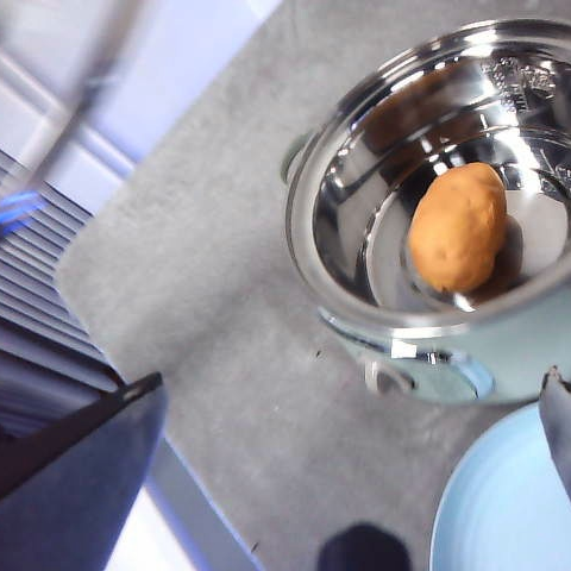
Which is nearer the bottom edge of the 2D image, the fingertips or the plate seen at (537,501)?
the plate seen at (537,501)
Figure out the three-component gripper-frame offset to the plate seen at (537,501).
right by 115 millimeters, then down by 179 millimeters, then forward by 152 millimeters
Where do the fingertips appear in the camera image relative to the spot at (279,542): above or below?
above
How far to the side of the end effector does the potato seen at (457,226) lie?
right by 66 millimeters
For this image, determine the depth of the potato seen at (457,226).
about 345 millimeters
